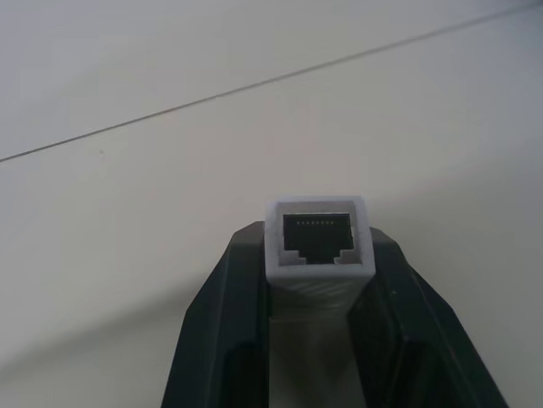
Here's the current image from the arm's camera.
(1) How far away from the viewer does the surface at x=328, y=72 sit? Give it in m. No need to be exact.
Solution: 0.15m
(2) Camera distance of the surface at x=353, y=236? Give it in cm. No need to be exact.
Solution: 7cm
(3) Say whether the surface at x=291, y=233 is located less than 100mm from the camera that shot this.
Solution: yes
